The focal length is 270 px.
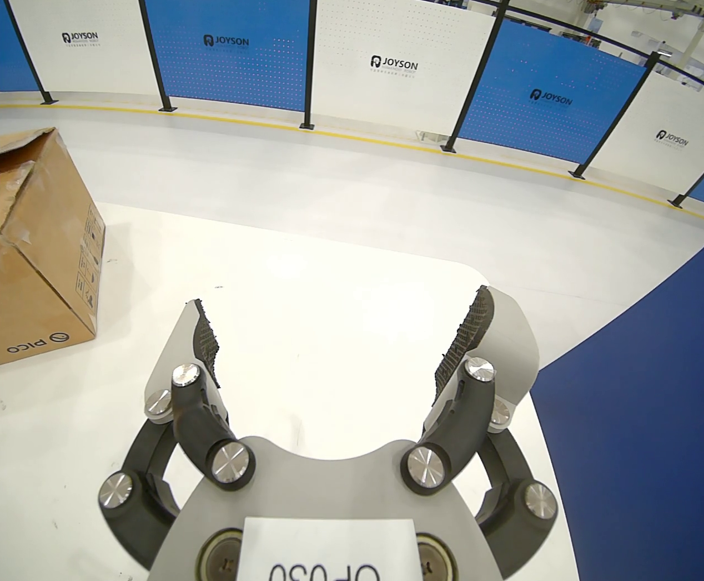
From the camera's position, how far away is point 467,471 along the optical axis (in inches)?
10.89

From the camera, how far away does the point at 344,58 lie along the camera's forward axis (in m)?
2.097

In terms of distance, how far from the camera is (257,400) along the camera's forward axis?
0.286 m

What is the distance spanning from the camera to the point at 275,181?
1.736m

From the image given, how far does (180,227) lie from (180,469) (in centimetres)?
37.3

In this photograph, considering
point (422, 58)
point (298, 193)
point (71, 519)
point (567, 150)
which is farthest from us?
point (567, 150)

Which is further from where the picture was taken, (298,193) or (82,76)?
(82,76)

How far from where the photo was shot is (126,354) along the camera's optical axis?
0.953 ft

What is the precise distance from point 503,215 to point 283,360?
208.4cm

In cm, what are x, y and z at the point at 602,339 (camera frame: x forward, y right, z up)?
(53.7, 50.2, -9.9)

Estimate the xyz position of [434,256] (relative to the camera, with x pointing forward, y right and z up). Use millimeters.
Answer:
(1484, 423, 177)

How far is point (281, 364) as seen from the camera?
0.318 m

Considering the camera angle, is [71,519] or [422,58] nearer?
[71,519]

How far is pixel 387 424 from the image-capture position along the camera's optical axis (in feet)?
0.966

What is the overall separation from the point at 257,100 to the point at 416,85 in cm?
145.6

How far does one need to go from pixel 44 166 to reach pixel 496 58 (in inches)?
117.29

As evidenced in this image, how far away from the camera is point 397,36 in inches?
78.21
